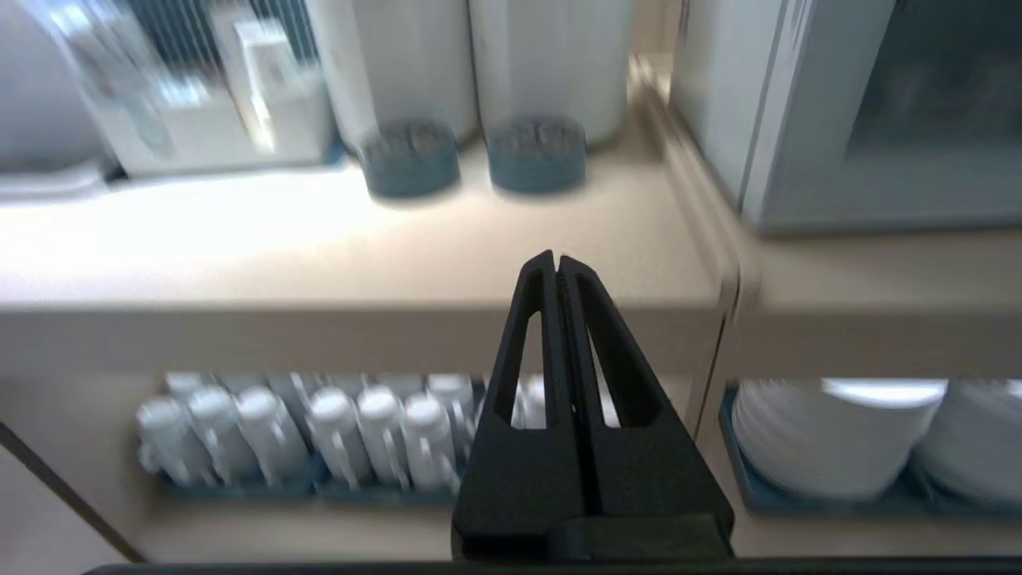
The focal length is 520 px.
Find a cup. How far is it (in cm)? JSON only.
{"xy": [331, 416], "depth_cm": 79.5}
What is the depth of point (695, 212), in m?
0.509
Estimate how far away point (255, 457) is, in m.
0.868
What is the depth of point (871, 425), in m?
0.686
